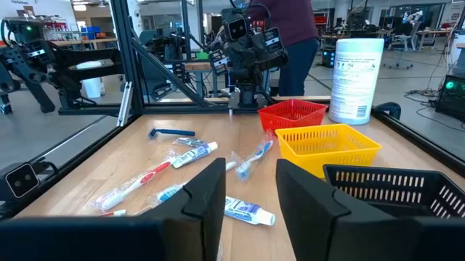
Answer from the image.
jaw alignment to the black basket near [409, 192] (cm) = 24.3 to the right; 14.5 down
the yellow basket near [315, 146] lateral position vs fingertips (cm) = 15.7 to the right
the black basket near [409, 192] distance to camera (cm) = 33.2
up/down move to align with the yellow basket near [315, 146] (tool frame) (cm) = 14.0 down
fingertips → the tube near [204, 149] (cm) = 38.9
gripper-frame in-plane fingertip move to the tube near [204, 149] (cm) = 6.7 to the left; 15.6 down
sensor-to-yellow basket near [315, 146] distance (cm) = 47.0
